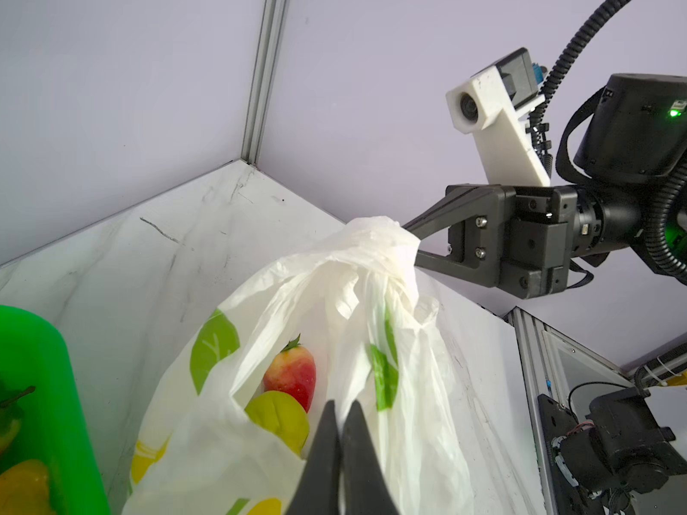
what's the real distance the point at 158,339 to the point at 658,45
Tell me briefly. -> Approximately 76.1 cm.
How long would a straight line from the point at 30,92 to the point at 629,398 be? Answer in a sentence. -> My estimate is 75.1 cm.
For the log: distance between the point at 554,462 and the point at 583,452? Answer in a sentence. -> That's roughly 4.5 cm.
